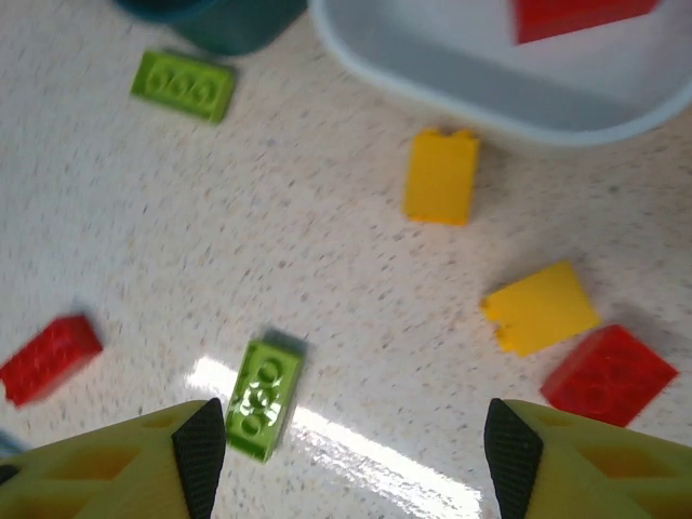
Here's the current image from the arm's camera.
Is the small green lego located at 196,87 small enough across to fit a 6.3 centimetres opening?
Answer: Yes.
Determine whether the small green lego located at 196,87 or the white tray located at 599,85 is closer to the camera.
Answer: The white tray.
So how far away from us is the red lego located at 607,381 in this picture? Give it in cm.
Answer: 18.8 centimetres.
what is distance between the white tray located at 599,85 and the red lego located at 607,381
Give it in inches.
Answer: 5.7 inches.
